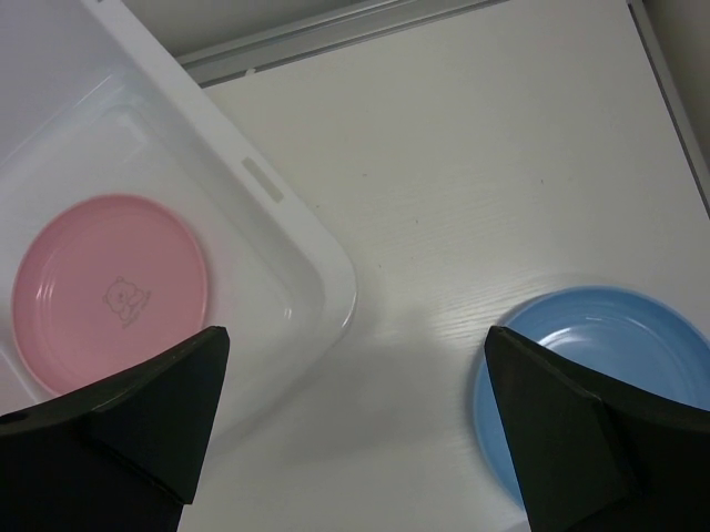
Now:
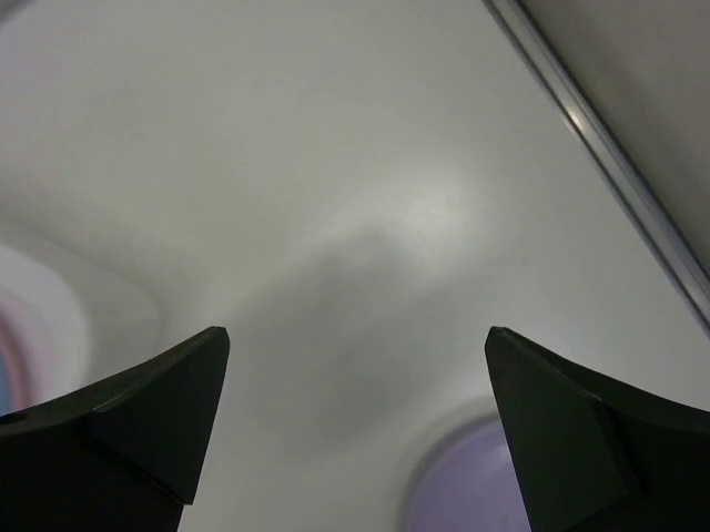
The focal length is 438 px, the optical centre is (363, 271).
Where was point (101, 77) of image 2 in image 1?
[358, 126]
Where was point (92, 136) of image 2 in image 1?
[331, 167]
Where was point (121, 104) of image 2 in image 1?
[364, 151]
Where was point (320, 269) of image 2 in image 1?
[477, 342]
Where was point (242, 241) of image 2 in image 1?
[420, 293]
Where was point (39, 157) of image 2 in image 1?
[284, 168]
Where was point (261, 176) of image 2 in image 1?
[456, 247]
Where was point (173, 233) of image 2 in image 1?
[365, 265]
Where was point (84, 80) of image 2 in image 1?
[344, 124]
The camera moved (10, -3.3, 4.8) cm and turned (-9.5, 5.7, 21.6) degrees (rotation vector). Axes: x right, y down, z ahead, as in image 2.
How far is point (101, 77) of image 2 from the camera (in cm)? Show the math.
Same point in image 1: (358, 126)
Lens distortion: small
With the camera's turn undone = (358, 126) rotated by (9.5, -5.7, -21.6) degrees = (241, 61)
Parallax in x = 241 − 101 = 140 px
Pixels from centre = 241 − 363 = -122 px
Depth = (focal length × move right − pixels from centre × move ahead) ÷ parallax = (438 × 10 − (-122) × 4.8) ÷ 140 = (4380 − (-585.6)) ÷ 140 = 4965.6 ÷ 140 = 35.5 cm
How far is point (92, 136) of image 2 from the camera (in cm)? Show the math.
Same point in image 1: (331, 167)
Lens distortion: small
With the camera's turn undone = (331, 167) rotated by (9.5, -5.7, -21.6) degrees = (232, 115)
Parallax in x = 232 − 92 = 140 px
Pixels from centre = 232 − 363 = -131 px
Depth = (focal length × move right − pixels from centre × move ahead) ÷ parallax = (438 × 10 − (-131) × 4.8) ÷ 140 = (4380 − (-628.8)) ÷ 140 = 5008.8 ÷ 140 = 35.8 cm
